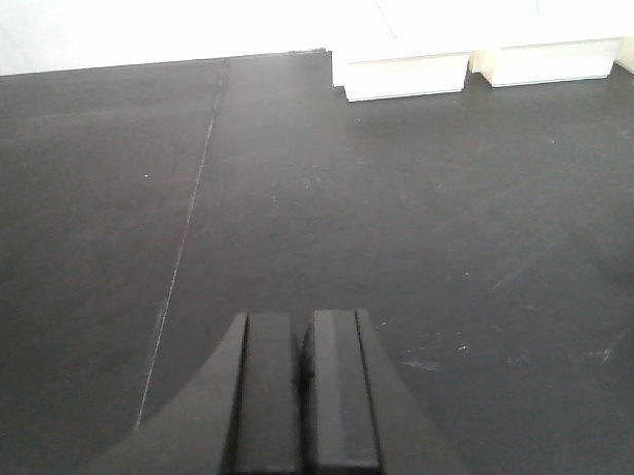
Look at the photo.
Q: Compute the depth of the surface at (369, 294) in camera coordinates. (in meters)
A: 0.328m.
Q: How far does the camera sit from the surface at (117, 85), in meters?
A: 0.659m.
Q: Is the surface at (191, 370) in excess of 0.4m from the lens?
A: No.
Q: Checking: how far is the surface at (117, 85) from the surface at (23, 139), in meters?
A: 0.158m.
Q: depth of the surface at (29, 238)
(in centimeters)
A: 39.5cm.
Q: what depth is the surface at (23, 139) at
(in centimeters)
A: 54.4cm.
